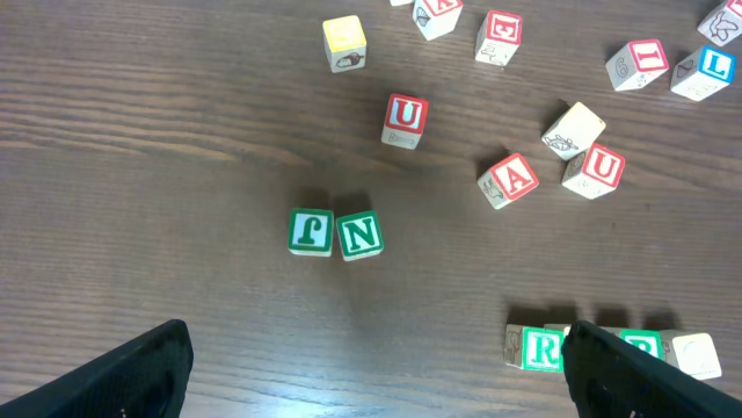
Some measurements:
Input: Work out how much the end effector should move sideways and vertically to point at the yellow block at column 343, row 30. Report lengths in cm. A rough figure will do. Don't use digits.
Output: two centimetres to the left; seven centimetres up
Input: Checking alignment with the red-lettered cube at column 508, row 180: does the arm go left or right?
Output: right
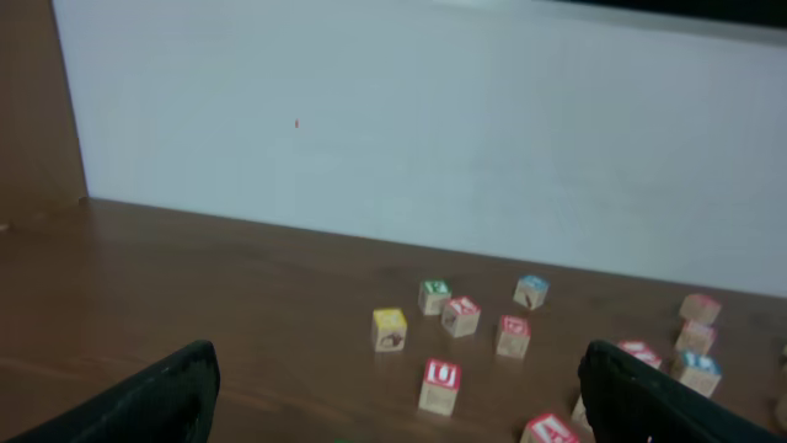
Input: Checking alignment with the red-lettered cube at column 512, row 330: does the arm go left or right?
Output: right
